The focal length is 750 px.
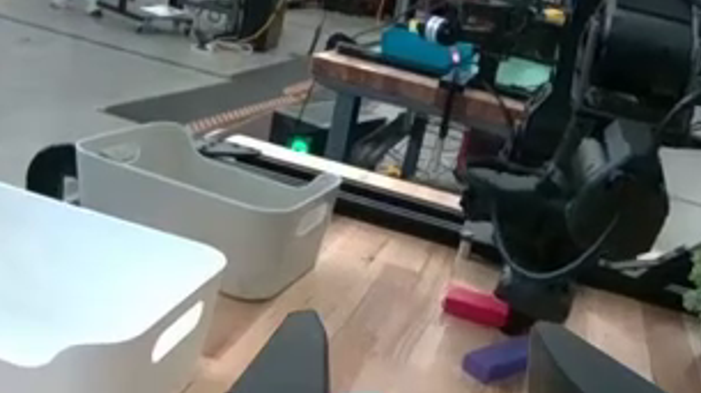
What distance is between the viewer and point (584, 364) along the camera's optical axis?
0.09 metres

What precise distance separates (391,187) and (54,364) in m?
0.58

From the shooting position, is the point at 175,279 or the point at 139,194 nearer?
the point at 175,279

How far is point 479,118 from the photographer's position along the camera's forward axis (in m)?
1.81

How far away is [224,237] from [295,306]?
81 millimetres

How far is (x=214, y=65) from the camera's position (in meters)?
4.74

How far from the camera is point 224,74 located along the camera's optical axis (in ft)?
15.02

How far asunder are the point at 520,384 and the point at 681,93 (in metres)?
0.25

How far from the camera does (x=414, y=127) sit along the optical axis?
2656 millimetres

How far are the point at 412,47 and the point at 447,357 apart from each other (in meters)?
1.45

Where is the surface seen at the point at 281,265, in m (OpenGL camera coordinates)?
(-0.054, -0.056, -0.602)

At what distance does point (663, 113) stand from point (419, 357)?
0.26 metres

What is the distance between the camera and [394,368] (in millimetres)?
539

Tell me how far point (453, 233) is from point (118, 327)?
39.5 cm

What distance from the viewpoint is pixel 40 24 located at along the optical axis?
17.168 feet

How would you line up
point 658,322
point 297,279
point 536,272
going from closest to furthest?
point 536,272 < point 297,279 < point 658,322

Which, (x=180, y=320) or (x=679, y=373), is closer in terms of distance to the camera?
(x=180, y=320)

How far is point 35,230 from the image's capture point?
514 millimetres

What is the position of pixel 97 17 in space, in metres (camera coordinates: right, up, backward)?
(-1.717, 1.222, -5.340)

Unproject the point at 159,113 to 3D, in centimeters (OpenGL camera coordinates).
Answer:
(-94.9, 41.1, -387.9)

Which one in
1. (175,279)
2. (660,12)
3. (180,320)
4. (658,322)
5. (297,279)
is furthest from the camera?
(658,322)

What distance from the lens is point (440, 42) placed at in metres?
1.87

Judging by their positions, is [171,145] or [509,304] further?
[171,145]
